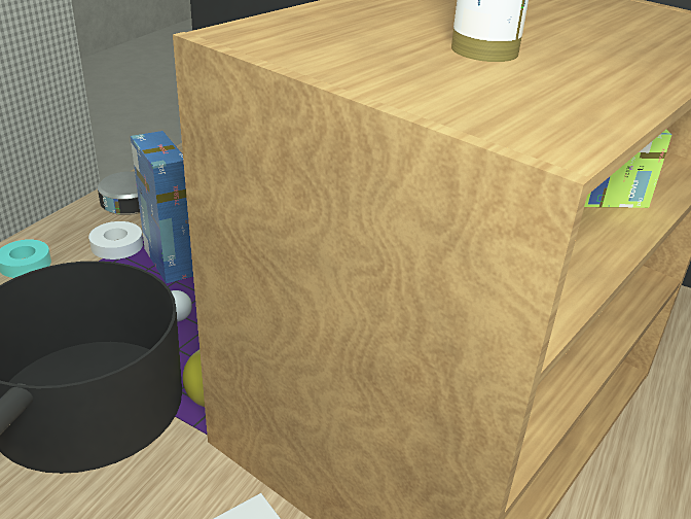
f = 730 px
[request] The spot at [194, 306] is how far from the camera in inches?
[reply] 37.2
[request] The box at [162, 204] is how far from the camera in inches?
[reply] 36.1
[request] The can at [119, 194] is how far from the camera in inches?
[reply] 43.6
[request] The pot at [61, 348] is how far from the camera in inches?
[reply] 33.8
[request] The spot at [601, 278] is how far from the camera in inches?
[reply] 21.1
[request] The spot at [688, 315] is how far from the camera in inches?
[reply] 38.4
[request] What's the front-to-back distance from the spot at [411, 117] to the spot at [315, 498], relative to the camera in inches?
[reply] 9.6
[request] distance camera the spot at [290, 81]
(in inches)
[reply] 18.4
